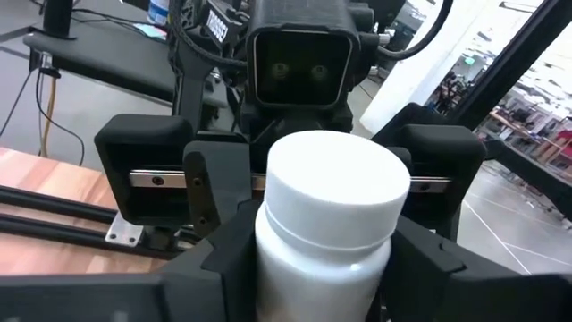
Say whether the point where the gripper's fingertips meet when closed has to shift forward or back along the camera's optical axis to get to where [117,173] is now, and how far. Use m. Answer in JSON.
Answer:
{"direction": "forward", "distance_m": 0.027}

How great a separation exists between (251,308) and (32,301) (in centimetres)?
6.0

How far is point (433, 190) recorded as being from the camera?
0.15 metres

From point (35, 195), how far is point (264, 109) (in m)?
0.60

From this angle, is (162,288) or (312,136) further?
(312,136)

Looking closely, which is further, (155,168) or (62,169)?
(62,169)

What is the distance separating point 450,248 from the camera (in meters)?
0.07

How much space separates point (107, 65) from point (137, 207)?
80.8cm

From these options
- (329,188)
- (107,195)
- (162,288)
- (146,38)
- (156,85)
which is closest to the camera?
(162,288)

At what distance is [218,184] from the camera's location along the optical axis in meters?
0.12

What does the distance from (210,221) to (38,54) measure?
90.6 cm

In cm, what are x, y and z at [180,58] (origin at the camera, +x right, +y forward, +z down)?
(-16.1, 43.1, -15.8)

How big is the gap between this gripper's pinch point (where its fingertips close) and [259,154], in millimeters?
51

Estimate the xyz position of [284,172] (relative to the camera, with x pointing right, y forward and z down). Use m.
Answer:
(-0.001, 0.067, 0.002)

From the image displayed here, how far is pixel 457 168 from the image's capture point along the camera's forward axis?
0.492 ft

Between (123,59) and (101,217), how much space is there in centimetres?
52.3

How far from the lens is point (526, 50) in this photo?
0.36 metres

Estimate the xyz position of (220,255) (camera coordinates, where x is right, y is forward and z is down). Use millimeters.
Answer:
(-15, 65, 21)

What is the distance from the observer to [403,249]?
0.07 metres

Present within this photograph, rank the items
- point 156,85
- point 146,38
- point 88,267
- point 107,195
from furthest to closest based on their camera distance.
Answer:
point 146,38 → point 156,85 → point 107,195 → point 88,267

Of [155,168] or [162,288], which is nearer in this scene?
[162,288]

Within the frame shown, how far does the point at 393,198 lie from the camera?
64 millimetres

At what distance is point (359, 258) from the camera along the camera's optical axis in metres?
0.07

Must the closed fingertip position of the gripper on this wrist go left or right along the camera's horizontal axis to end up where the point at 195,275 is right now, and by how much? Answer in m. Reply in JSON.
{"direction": "left", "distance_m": 0.028}

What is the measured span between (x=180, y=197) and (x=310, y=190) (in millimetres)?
110

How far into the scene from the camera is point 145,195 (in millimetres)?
151

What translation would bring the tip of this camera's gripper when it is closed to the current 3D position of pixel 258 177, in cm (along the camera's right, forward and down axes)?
(-2.5, 3.7, -1.2)
